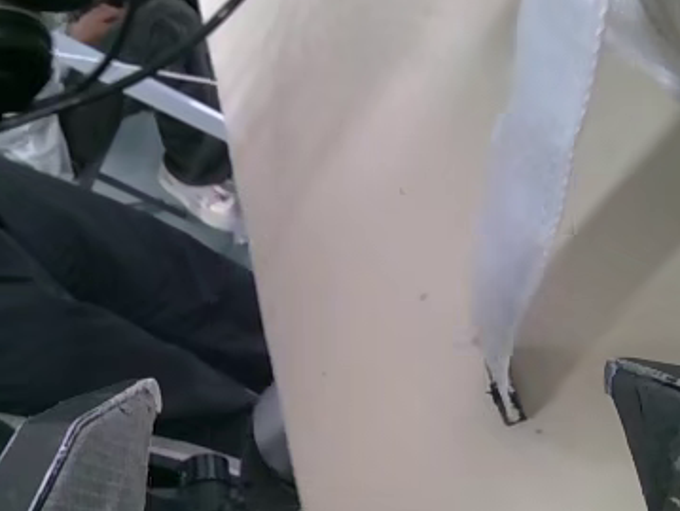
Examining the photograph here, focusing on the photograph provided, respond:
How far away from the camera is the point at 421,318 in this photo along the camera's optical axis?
0.190m

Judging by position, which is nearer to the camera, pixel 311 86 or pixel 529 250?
pixel 529 250

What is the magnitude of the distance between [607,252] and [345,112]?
0.122 m

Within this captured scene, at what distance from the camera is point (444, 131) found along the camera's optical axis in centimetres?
21.2

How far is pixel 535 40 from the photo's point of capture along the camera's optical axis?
0.392ft

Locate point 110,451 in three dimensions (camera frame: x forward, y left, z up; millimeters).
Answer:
(86, 27, -23)

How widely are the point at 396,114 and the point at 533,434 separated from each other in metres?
0.116

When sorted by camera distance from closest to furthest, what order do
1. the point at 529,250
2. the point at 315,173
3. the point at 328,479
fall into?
the point at 529,250 → the point at 328,479 → the point at 315,173

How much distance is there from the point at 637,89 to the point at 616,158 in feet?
0.053

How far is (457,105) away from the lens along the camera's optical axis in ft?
0.696

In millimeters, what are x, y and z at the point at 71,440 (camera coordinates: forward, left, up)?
(77, 29, -20)

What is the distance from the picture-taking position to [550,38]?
115 millimetres

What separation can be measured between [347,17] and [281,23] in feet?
0.157

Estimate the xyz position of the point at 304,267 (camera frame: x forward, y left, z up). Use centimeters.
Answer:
(23.7, 1.2, -0.4)

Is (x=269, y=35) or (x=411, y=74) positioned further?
(x=269, y=35)

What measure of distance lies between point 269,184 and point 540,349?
141mm

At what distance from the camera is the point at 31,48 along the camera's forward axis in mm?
292

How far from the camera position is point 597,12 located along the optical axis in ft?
0.341

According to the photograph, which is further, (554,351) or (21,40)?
(21,40)

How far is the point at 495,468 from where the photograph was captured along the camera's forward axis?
6.08 inches

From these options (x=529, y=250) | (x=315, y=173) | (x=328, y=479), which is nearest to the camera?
(x=529, y=250)

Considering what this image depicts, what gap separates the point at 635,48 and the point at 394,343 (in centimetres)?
8.9

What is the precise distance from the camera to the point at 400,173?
0.220 m
